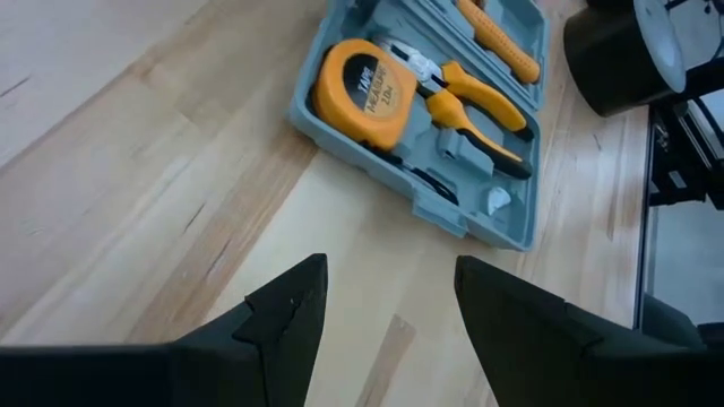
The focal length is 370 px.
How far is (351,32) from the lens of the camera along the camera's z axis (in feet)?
0.763

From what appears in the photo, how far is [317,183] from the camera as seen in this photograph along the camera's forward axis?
20.9 cm

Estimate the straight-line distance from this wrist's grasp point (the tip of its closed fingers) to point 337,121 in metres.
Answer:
0.114

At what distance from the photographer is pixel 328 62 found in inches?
7.78

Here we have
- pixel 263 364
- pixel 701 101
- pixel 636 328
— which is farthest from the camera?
pixel 701 101

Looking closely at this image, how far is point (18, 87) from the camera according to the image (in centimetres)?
14.2

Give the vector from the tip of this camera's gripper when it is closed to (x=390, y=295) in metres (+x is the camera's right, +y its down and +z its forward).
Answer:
(0.005, 0.035, 0.114)

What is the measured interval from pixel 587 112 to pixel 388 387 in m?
0.405

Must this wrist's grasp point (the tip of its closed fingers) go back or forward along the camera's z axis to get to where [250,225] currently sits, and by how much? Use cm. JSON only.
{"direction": "forward", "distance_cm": 7.4}

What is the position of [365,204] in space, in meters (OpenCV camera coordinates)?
(0.000, -0.002, 0.226)

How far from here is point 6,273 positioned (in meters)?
0.131

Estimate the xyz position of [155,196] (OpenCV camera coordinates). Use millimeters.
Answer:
(-93, -5, 162)

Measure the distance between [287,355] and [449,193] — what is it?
0.198m

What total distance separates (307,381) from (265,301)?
0.026 metres

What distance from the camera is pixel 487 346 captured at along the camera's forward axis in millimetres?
88

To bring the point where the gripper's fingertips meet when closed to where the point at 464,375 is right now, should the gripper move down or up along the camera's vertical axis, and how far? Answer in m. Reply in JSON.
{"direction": "down", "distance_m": 0.094}

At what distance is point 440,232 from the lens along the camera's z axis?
25.8 cm

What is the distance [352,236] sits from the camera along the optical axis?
21.6 centimetres

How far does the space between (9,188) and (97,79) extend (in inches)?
2.20

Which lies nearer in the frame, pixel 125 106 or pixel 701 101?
pixel 125 106

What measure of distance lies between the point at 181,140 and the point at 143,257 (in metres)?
0.056

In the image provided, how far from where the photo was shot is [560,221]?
1.160ft

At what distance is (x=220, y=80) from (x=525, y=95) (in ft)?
0.805

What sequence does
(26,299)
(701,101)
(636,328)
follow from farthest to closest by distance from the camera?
(701,101) > (636,328) > (26,299)

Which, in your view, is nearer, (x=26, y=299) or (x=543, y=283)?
(x=26, y=299)

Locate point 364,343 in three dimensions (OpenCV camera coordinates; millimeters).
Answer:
(0, 77, 207)

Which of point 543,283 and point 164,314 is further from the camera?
point 543,283
